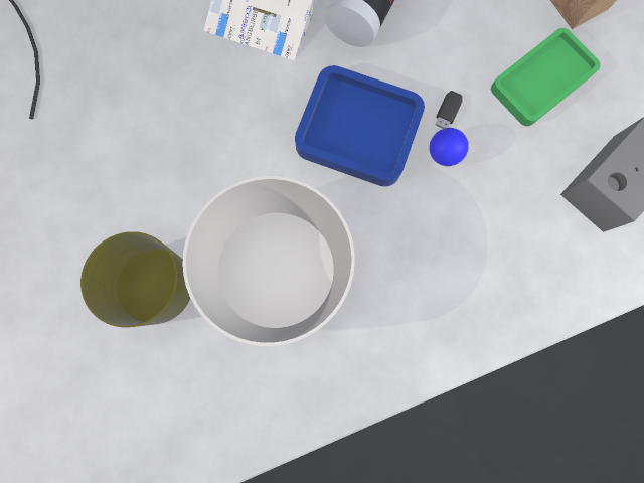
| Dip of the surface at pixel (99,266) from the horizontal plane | 87 degrees |
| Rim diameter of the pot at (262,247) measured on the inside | 144 millimeters |
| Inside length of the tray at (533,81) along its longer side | 99 millimeters |
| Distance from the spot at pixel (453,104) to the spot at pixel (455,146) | 69 millimeters |
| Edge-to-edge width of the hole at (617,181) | 19 millimeters |
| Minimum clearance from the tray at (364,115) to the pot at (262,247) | 54 millimeters |
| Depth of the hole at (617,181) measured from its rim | 13 millimeters |
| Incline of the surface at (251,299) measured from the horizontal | 0 degrees |
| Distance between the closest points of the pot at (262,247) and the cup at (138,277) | 8 millimeters |
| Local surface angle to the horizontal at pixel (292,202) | 77 degrees |
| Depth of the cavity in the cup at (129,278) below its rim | 66 millimeters |
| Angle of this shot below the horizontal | 79 degrees |
